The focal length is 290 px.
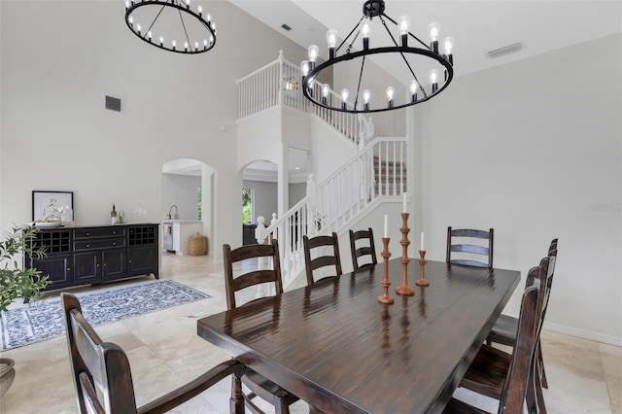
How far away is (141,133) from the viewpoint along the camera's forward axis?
18.3 feet

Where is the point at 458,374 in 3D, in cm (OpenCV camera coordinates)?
(51, 59, 103)

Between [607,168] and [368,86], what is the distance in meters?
4.78

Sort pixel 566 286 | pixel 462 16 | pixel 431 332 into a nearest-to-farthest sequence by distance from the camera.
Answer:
pixel 431 332
pixel 462 16
pixel 566 286

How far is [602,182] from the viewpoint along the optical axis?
9.23 feet

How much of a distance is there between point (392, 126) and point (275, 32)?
4.45 metres

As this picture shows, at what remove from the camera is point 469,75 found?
354 centimetres

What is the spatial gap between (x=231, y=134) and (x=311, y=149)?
198 cm

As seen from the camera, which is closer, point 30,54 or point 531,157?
point 531,157

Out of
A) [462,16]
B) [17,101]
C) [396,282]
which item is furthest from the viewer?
[17,101]

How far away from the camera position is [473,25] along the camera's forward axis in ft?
8.73

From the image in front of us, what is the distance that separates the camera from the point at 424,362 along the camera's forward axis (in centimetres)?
103

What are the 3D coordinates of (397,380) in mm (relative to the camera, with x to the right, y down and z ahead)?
(271, 547, 928)

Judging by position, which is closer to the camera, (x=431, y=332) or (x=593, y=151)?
(x=431, y=332)

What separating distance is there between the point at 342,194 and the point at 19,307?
4.48m

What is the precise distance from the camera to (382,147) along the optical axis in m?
6.09

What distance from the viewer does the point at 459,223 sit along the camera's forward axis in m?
3.63

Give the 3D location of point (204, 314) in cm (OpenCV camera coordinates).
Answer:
(-130, 131, 358)

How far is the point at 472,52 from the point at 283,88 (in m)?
3.80

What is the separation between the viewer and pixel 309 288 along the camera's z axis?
1.95 metres

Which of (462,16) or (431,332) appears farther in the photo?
(462,16)

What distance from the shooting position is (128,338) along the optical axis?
2.91m

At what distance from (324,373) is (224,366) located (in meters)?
0.50
